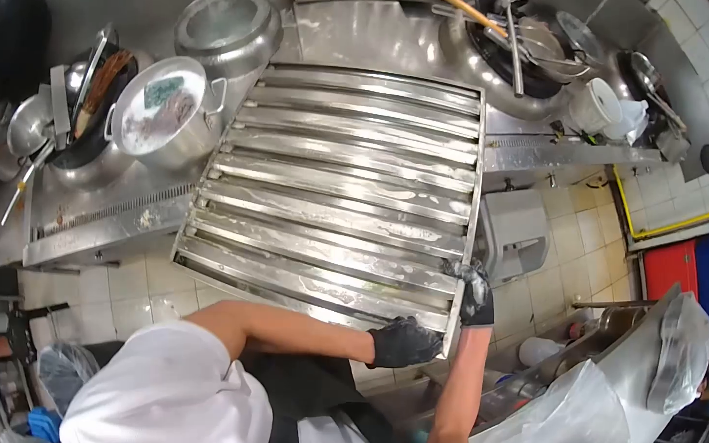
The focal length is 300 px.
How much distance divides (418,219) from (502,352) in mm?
1334

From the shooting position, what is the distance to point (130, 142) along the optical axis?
1.816ft

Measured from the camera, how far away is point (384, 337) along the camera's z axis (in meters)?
0.457

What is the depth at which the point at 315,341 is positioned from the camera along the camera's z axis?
399 mm

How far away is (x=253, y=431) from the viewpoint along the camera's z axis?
0.533 ft

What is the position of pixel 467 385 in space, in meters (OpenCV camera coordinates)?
(0.198, 0.279, 0.433)

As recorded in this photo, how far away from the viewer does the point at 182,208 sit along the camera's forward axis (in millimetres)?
686

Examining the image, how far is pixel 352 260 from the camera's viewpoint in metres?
0.564

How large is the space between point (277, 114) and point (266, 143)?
9.5 centimetres

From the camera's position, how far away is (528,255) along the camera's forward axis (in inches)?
49.94

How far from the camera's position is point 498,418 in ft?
2.255

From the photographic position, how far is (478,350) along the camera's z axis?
1.536 ft

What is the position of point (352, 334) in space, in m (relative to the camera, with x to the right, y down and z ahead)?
(-0.001, 0.172, 0.435)

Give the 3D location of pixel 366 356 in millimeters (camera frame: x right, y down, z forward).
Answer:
(20, 215, 446)

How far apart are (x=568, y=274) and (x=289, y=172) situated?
1.949 m

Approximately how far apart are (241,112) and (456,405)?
85.8 centimetres

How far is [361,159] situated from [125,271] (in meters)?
1.618

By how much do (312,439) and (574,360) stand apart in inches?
51.27
